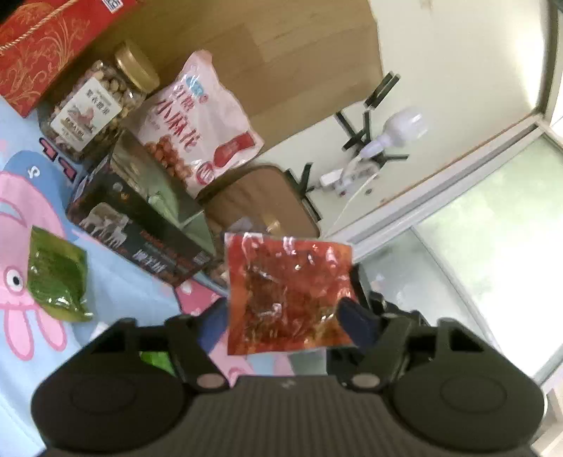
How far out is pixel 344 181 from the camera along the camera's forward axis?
57.6 cm

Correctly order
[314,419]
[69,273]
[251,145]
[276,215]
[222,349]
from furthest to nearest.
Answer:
[276,215] > [251,145] > [222,349] > [69,273] > [314,419]

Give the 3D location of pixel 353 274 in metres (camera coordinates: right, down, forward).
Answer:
(0.049, 0.025, 0.193)

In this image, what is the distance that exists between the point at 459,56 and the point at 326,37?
0.43 metres

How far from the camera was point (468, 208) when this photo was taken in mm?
735

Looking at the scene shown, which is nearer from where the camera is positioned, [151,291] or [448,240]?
[151,291]

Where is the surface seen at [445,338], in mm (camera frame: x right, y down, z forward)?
(54, 33, 73)

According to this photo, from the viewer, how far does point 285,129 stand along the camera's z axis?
1.625 ft

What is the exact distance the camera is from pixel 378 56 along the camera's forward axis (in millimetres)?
416

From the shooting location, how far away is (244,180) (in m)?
0.54

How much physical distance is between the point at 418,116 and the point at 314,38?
27.0 cm

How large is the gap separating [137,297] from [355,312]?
25.9 centimetres

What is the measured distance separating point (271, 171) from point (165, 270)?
32.3 cm

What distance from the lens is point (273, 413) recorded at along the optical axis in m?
0.05

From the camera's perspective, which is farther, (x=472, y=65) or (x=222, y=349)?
(x=472, y=65)

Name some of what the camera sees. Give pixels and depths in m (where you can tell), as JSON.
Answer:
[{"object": "dark box", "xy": [141, 225], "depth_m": 0.260}, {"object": "brown cushion", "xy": [260, 204], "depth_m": 0.602}, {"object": "red gift box", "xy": [46, 49]}, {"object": "pink-white snack bag", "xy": [197, 130], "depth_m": 0.362}, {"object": "nut jar", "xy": [95, 109], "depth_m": 0.218}, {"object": "cartoon cloth", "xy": [123, 292], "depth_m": 0.249}]

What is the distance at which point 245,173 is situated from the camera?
0.54 meters

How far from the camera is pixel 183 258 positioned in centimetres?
32.3
